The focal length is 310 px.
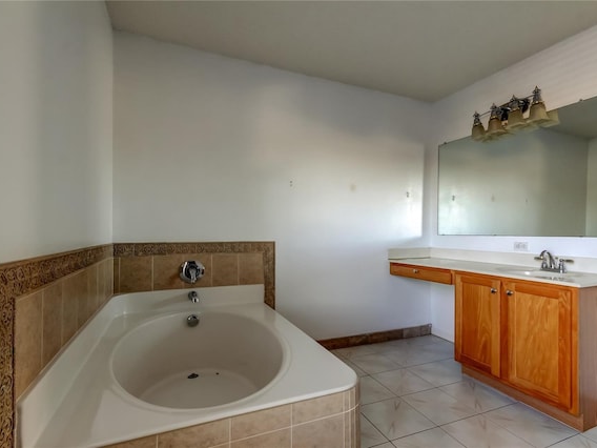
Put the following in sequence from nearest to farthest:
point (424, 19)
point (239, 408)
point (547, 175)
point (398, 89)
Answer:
1. point (239, 408)
2. point (424, 19)
3. point (547, 175)
4. point (398, 89)

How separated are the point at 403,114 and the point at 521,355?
2353 mm

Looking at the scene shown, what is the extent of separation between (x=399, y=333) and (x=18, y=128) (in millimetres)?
3187

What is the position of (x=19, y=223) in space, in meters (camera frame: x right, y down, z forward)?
(-0.75, 0.00, 0.86)

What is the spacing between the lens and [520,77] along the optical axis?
8.09ft

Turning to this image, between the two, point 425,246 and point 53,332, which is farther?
point 425,246

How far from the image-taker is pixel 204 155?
2.43 m

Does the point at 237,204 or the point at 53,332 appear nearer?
the point at 53,332

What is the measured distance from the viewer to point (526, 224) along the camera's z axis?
247cm

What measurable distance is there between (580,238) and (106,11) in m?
3.45

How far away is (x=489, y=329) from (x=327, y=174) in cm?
173

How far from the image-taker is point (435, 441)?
63.3 inches

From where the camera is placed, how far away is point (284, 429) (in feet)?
3.53

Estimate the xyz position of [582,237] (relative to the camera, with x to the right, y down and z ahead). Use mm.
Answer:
(1929, 89, 2078)

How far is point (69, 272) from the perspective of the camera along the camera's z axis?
127 cm

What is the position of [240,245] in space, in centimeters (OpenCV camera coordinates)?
(-46, 17, 252)

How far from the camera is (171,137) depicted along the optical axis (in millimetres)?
2342

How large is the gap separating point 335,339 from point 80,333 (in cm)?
203

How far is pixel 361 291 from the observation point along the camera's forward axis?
2.96 m

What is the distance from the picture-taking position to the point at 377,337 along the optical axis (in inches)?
119

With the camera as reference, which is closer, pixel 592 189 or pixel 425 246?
pixel 592 189

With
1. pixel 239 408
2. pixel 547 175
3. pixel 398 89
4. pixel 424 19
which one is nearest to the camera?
pixel 239 408

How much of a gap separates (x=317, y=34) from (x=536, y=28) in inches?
58.1
